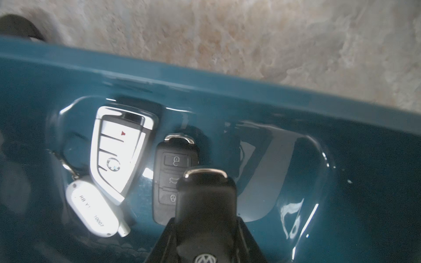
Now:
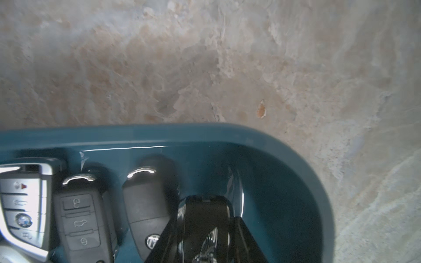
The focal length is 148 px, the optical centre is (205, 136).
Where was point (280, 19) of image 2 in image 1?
out of view
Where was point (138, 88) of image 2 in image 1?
[247, 58]
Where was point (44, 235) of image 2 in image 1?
[127, 183]
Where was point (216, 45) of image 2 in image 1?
[347, 26]
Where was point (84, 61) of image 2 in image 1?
[201, 15]
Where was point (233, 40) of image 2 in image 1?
[368, 25]
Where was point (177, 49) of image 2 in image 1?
[303, 23]
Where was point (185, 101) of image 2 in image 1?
[291, 83]
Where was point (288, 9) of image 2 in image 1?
out of view
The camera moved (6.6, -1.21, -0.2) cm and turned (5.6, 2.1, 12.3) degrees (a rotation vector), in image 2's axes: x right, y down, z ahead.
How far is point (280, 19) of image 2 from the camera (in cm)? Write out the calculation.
Match in image 1: out of view, so can't triangulate
Depth: about 10.8 cm
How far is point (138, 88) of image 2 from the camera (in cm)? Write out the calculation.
Match in image 1: (247, 58)
Lens distortion: small, but non-square pixels can throw off triangulation
Depth: about 11.2 cm
